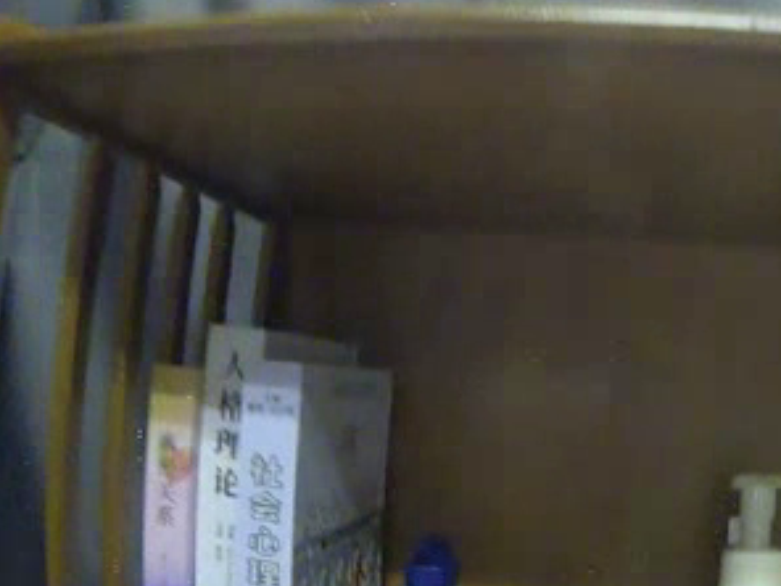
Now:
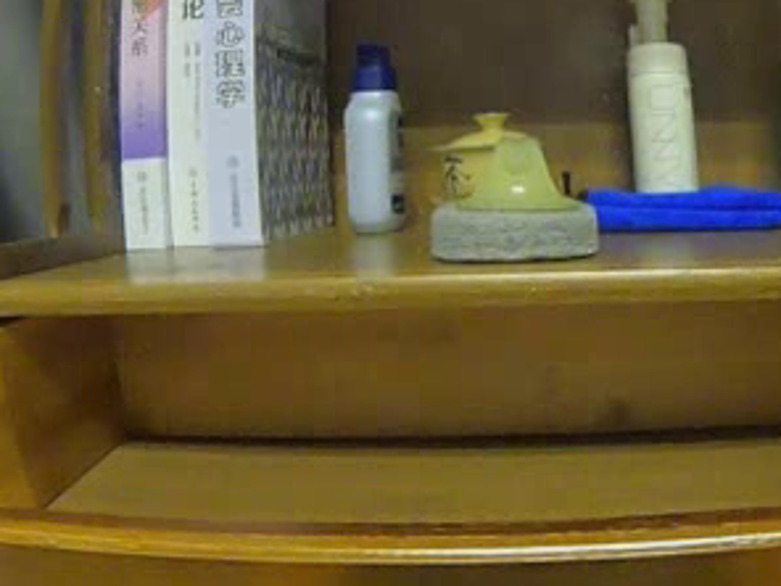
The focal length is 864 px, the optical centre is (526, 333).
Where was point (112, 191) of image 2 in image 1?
out of view
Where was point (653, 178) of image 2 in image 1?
out of view
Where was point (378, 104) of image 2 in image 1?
out of view
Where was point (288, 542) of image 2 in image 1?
out of view
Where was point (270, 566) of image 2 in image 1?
out of view
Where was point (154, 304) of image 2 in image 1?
out of view
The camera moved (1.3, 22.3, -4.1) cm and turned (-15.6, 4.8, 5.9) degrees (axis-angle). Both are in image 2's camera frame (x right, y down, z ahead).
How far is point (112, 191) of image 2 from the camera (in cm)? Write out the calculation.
Match in image 1: out of view, so can't triangulate
Depth: about 48.9 cm
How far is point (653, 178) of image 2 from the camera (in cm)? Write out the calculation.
Match in image 1: out of view, so can't triangulate
Depth: about 57.6 cm
